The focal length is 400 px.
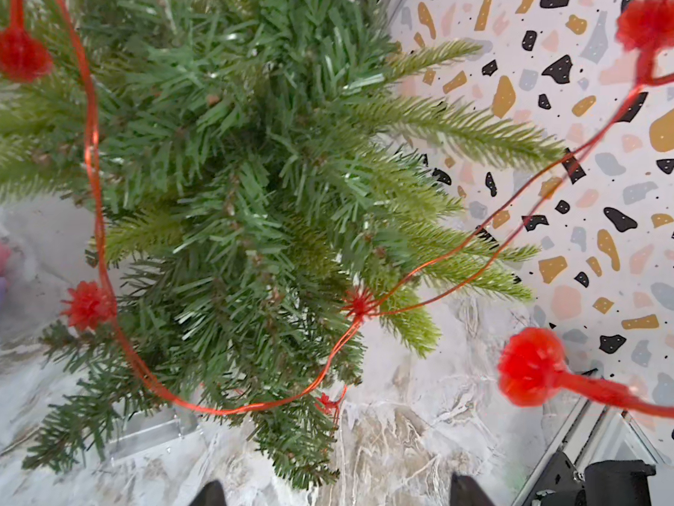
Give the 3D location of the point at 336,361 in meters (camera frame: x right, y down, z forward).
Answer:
(0.000, 0.055, 0.216)

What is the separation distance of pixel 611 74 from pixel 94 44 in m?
0.673

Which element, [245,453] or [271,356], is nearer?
[271,356]

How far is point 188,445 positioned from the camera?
0.362 metres

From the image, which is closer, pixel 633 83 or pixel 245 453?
pixel 245 453

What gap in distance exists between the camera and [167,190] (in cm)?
16.7

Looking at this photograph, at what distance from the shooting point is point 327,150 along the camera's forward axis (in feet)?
0.567

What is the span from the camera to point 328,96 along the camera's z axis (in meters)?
0.180

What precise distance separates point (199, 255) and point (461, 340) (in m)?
0.464

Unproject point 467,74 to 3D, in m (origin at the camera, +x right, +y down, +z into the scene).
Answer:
(0.237, -0.300, 0.744)

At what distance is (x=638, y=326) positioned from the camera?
64.6 cm

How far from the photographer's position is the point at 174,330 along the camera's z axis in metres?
0.207

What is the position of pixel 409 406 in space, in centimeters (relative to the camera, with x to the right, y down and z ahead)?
(8.9, 17.7, 48.8)

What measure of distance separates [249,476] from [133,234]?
265 mm

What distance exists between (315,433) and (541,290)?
2.072 feet

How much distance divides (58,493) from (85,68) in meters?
0.300

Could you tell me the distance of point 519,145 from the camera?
16.8 cm

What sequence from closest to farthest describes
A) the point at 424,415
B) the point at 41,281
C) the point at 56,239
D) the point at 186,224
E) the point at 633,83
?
the point at 186,224
the point at 41,281
the point at 56,239
the point at 424,415
the point at 633,83

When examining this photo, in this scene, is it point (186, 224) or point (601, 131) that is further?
point (601, 131)

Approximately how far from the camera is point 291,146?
0.179m

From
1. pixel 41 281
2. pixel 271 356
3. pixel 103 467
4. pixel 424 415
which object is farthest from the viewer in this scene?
pixel 424 415

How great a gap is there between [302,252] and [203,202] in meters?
0.058

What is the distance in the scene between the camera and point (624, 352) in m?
0.668
